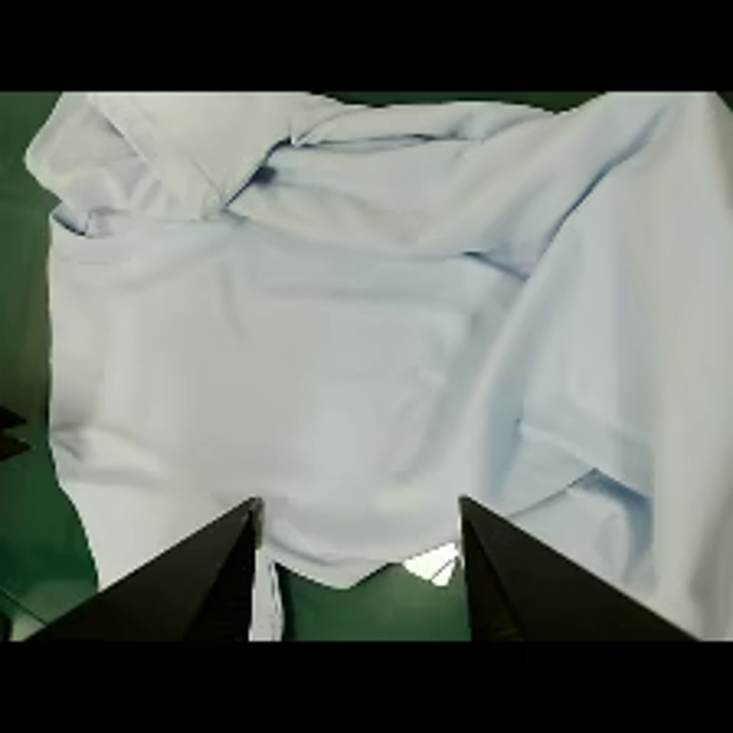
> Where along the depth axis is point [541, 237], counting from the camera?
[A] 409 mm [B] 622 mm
A
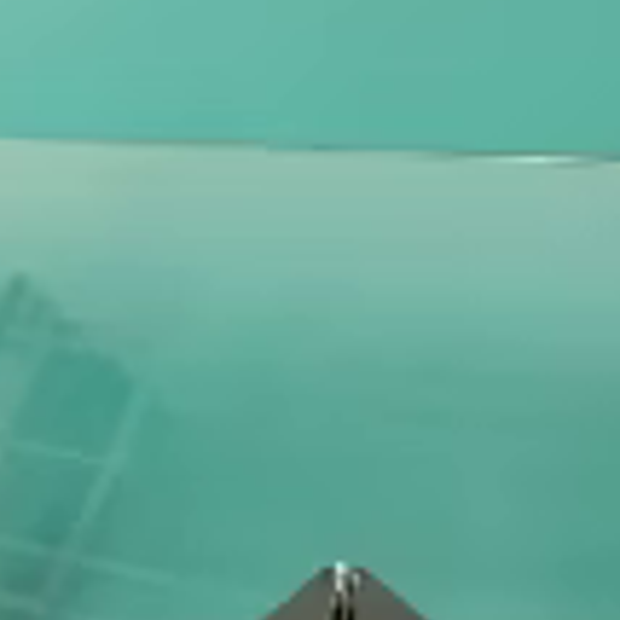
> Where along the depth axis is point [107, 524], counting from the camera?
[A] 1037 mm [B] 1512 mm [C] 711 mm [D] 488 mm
C
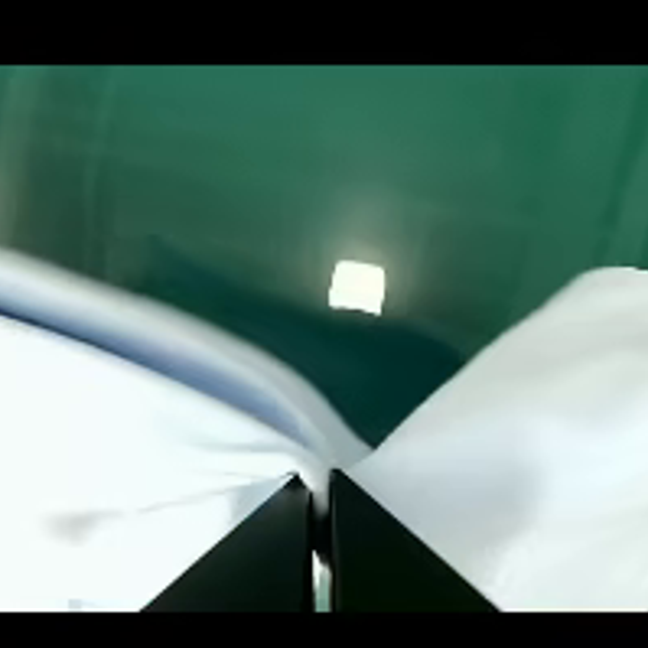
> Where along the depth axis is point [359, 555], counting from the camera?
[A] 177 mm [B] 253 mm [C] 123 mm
C
